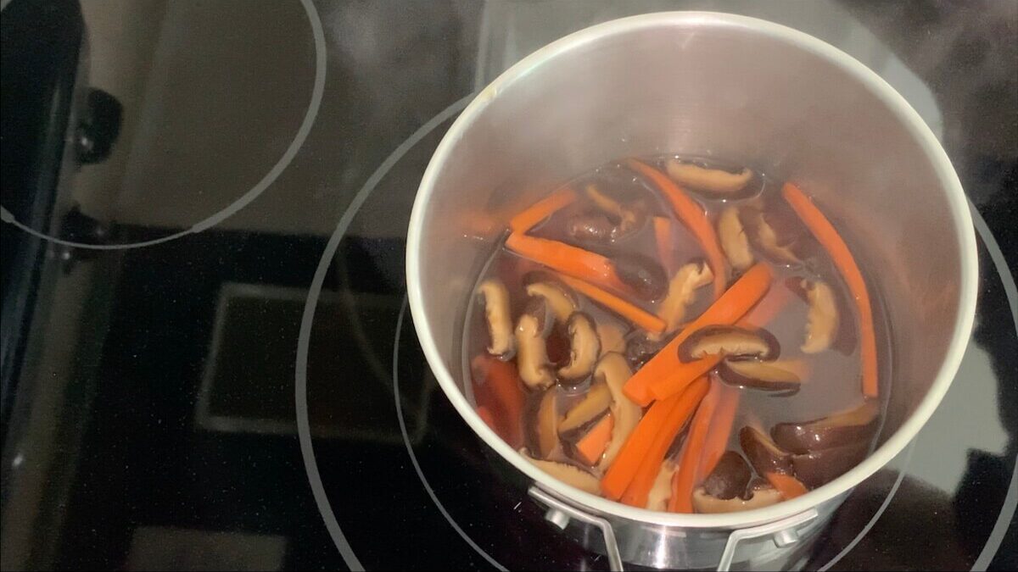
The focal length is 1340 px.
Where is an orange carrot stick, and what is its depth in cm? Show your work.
Pixel: (848, 274)
Endpoints: (791, 183), (876, 393)
Span in pixels = √((876 − 791)² + (393 − 183)²) = 227 px
Actual span ≈ 9.0 cm
Depth = focal length × actual span / span in pixels = 1340 × 9.0 / 227 = 53.1 cm
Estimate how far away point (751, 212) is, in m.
0.55
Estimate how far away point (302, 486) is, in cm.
47.7
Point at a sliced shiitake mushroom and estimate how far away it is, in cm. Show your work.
Pixel: (620, 402)
Endpoints: (611, 463), (614, 352)
Span in pixels = √((614 − 611)² + (463 − 352)²) = 111 px
Actual span ≈ 4.1 cm
Depth = focal length × actual span / span in pixels = 1340 × 4.1 / 111 = 49.5 cm
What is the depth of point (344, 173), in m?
0.54
